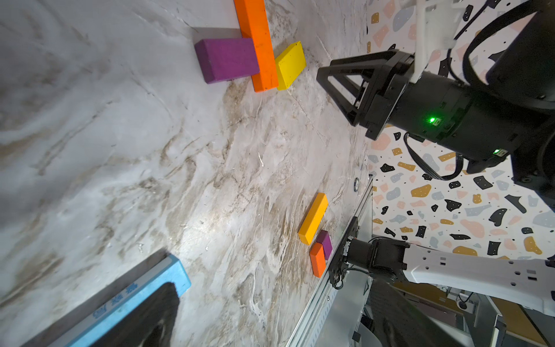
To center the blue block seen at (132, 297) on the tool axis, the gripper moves 9.6 cm left and 3.8 cm down.
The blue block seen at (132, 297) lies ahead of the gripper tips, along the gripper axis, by 2.2 cm.
